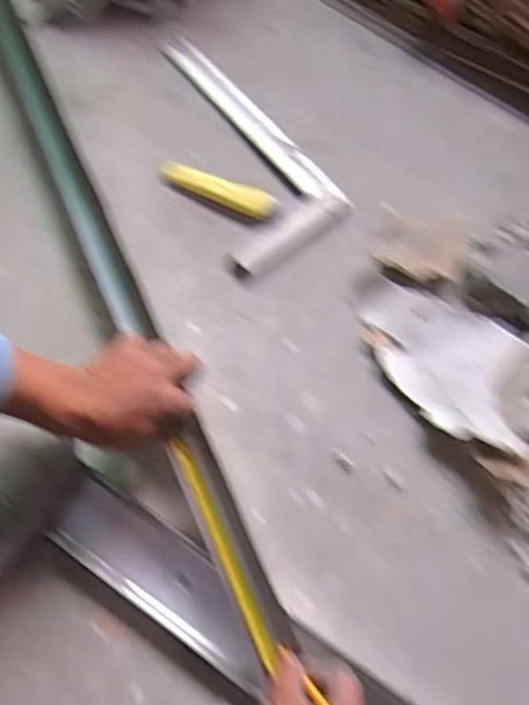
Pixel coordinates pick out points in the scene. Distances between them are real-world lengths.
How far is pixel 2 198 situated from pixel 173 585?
51.1cm

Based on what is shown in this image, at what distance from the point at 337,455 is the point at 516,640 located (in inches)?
9.26

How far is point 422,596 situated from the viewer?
2.067ft

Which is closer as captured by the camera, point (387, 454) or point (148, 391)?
point (148, 391)

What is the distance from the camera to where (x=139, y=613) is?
24.32 inches

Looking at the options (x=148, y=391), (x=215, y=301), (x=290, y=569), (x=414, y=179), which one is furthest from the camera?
(x=414, y=179)

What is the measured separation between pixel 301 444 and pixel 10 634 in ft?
1.114

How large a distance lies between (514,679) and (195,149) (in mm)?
677

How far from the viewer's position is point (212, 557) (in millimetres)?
630

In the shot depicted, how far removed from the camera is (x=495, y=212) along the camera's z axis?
0.785 meters

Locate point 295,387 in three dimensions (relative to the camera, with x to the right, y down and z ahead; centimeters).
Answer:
(3.4, 3.7, 70.2)

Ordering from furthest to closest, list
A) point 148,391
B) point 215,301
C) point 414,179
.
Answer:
point 414,179
point 215,301
point 148,391

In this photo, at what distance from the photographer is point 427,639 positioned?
61.2 centimetres

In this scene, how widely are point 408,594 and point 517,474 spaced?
161mm

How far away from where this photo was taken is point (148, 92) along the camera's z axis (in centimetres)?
82.7

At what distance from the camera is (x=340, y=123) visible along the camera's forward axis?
0.828 meters

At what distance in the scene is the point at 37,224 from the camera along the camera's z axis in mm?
755

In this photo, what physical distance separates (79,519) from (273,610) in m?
0.217

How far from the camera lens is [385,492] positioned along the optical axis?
0.665 meters

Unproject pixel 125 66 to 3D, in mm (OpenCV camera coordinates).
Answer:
(-194, -399, 840)

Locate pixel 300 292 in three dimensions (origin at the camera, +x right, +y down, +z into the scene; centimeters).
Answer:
(4.2, -7.2, 73.9)

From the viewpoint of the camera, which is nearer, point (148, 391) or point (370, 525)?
point (148, 391)
